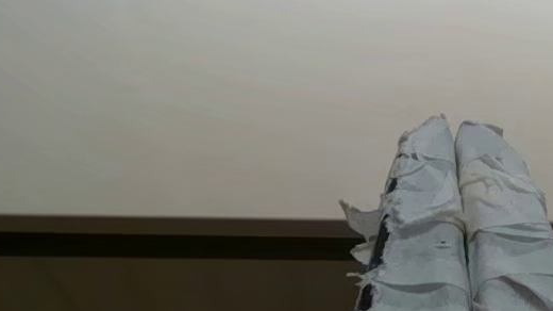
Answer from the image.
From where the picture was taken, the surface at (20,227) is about 23.7 cm away.
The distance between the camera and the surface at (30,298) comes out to 26.4 cm.
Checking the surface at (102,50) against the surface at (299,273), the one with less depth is the surface at (299,273).
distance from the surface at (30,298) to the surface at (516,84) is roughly 19.2 cm
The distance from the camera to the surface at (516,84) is 24.3 cm.
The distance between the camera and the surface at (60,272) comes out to 24.9 cm.
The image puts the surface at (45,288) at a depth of 25.7 cm.
